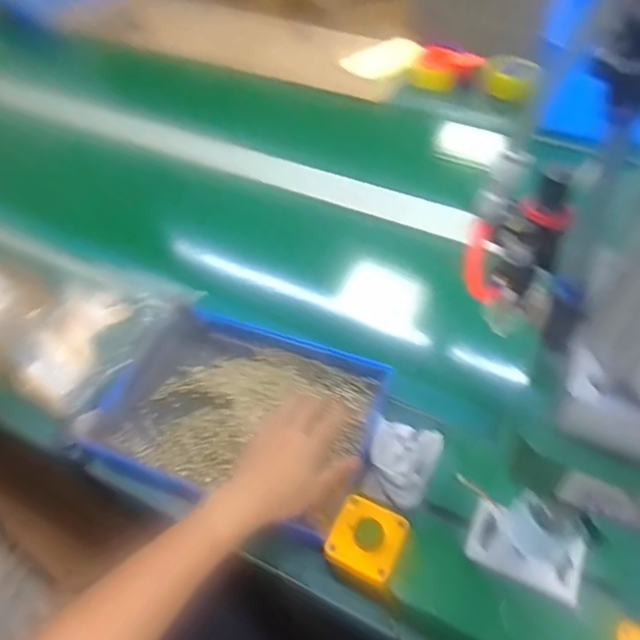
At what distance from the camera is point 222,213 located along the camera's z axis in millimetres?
1359

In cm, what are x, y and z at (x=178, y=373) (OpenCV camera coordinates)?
(-19.1, 7.2, 72.7)

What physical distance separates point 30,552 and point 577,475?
4.484ft

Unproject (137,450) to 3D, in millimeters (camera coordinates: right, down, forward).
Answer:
(-222, 160, 654)

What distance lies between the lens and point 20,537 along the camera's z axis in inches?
49.40

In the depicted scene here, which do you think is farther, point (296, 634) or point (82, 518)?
point (82, 518)

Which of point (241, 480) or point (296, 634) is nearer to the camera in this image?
point (241, 480)

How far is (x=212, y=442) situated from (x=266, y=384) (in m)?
0.10

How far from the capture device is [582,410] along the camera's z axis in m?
0.26

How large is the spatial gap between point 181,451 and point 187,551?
0.562 ft

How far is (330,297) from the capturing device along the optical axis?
1.63m

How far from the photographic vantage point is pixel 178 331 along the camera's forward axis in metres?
0.77

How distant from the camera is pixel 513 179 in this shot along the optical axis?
314 millimetres

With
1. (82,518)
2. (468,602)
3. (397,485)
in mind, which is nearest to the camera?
(468,602)

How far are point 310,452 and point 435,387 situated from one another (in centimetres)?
36.3

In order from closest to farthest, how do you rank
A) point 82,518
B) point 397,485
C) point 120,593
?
point 120,593 → point 397,485 → point 82,518

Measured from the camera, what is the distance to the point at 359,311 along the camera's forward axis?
1.67 m

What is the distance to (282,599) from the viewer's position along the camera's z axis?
773 mm

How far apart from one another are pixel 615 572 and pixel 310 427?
324 mm

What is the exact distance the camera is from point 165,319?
30.19 inches

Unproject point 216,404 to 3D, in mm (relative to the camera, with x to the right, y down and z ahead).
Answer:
(-133, 109, 694)

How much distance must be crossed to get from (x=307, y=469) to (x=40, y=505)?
1.01 m
